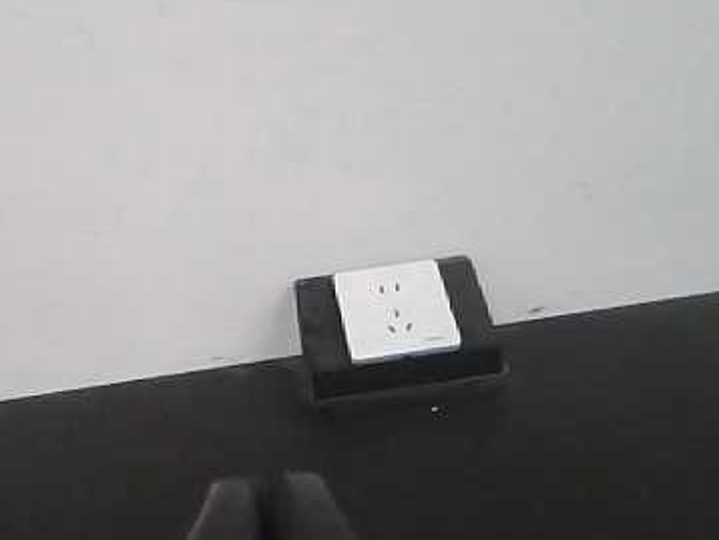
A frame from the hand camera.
Give me the direct distance from pixel (529, 133) to pixel (77, 117). (Unit: inches) Answer in a sentence.
Answer:
The estimated distance from pixel (77, 117) to pixel (529, 133) is 13.9 inches.
In this picture, how far from the camera is pixel (529, 133)? (Unit: inches) Answer in a sentence.
Answer:
As far as I can tell, pixel (529, 133) is 31.5 inches from the camera.
Depth reading at pixel (231, 251)? (Unit: inches) Answer in a sentence.
Answer:
As far as I can tell, pixel (231, 251) is 31.1 inches from the camera.
